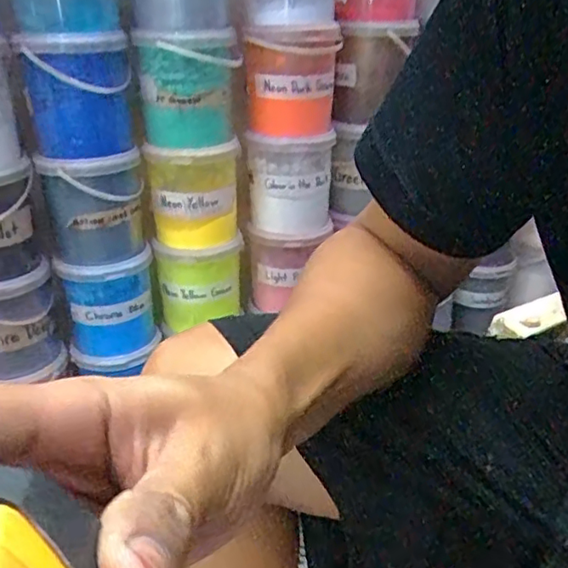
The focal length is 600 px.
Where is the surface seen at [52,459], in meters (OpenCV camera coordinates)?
(-0.066, 0.050, 0.169)

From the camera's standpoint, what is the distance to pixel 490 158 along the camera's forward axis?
1.216 feet

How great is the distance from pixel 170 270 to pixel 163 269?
13 mm

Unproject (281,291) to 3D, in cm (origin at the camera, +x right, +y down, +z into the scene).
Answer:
(-0.4, 1.3, 108.0)

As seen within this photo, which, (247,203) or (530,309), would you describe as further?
(247,203)

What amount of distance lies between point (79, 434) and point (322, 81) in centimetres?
89.1

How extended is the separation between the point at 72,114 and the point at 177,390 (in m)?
0.74

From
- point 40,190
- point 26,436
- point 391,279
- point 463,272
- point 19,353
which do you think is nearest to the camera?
point 26,436

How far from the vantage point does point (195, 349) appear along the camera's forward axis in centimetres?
37.4

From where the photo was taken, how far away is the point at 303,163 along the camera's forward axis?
1.00 meters

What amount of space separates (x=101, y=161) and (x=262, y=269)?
329mm

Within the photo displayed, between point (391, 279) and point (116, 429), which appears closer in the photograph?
point (116, 429)

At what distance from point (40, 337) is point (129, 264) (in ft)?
0.60

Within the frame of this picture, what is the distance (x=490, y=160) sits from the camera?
371mm

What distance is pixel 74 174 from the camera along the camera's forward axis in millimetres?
875

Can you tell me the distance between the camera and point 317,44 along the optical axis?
95.7cm

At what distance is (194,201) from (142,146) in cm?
11.7

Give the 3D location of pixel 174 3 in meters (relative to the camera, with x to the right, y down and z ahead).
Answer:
(-0.157, -0.403, 0.860)

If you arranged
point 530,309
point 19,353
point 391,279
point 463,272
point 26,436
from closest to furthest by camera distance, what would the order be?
1. point 26,436
2. point 391,279
3. point 463,272
4. point 530,309
5. point 19,353

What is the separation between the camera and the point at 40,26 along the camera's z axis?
2.791 ft

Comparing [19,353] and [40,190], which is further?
[19,353]

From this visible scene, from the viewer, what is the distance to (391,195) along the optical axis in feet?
1.19

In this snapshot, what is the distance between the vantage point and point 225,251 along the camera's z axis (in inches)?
40.61
